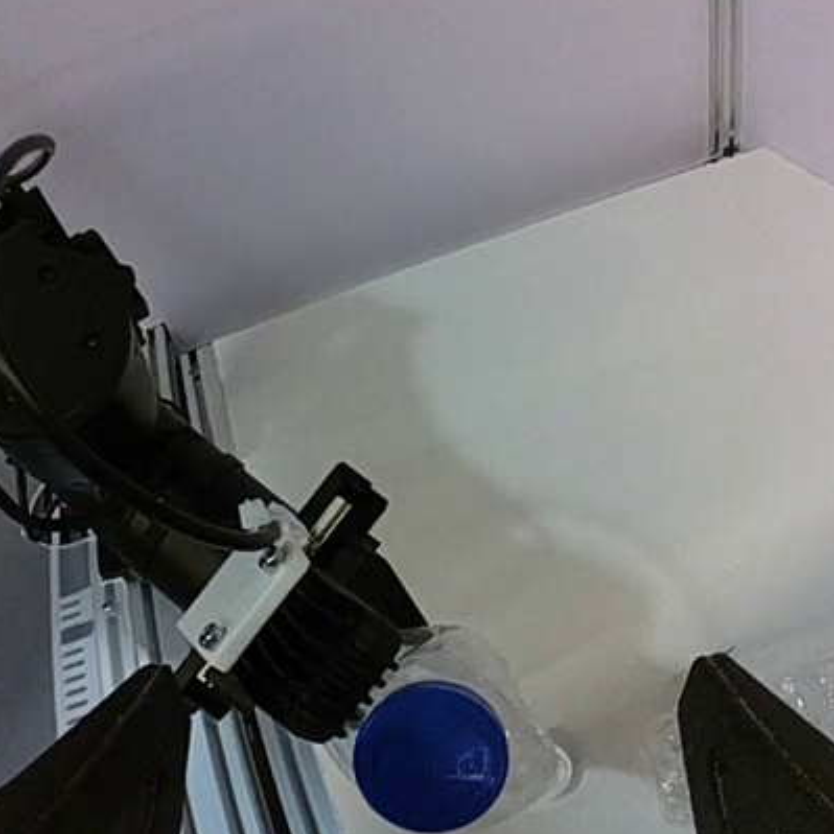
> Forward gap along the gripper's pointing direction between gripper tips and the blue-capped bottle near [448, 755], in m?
Around 0.010 m forward.
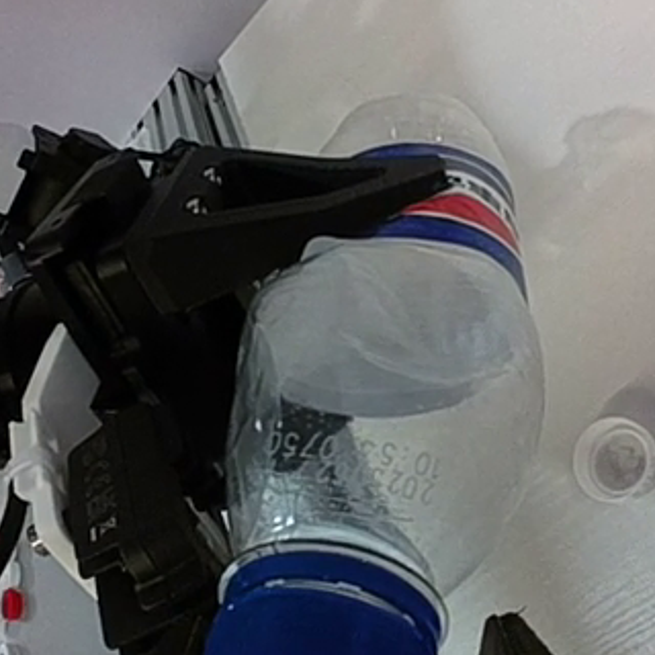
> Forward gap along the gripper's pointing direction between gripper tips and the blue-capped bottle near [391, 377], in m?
Around 0.041 m forward.
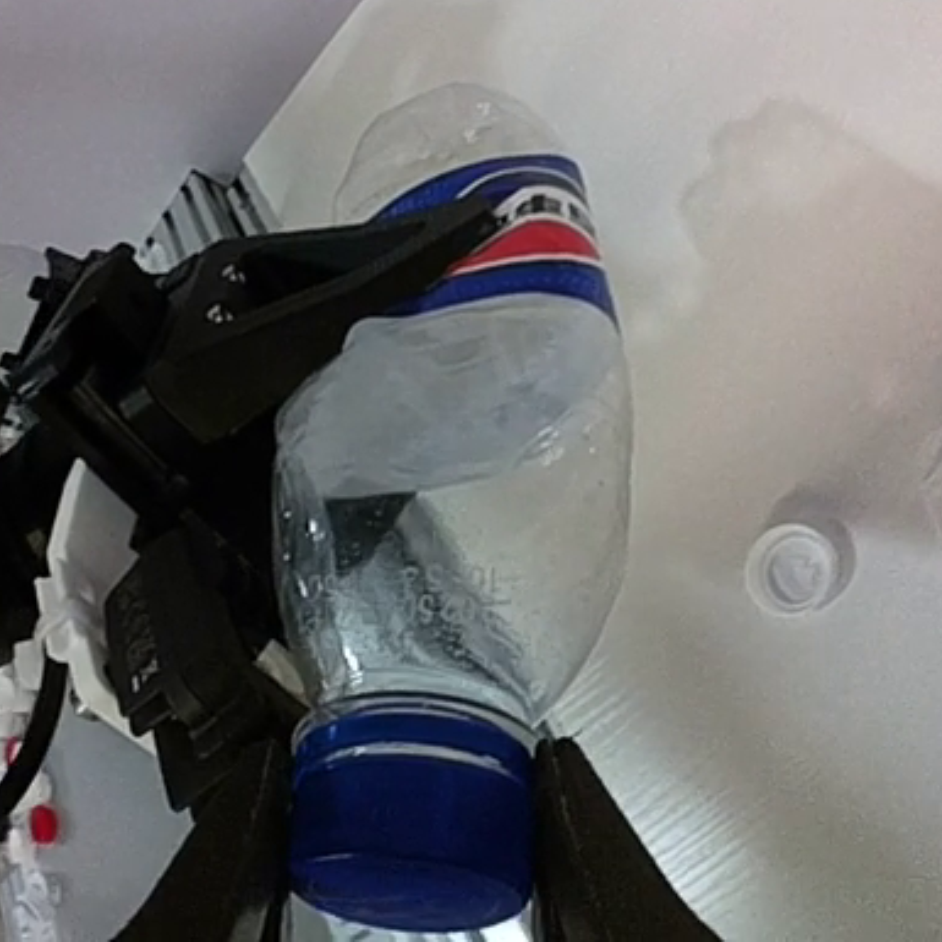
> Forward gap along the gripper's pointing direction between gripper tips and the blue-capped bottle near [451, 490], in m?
Around 0.043 m forward.
